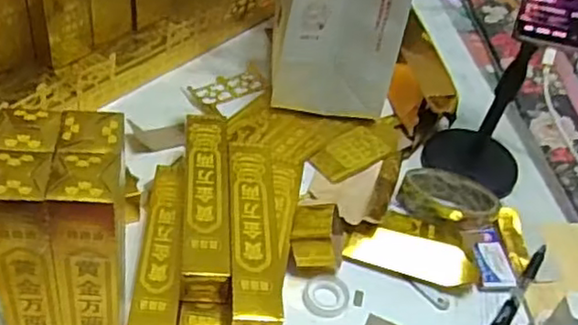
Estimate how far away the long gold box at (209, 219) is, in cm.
61.6
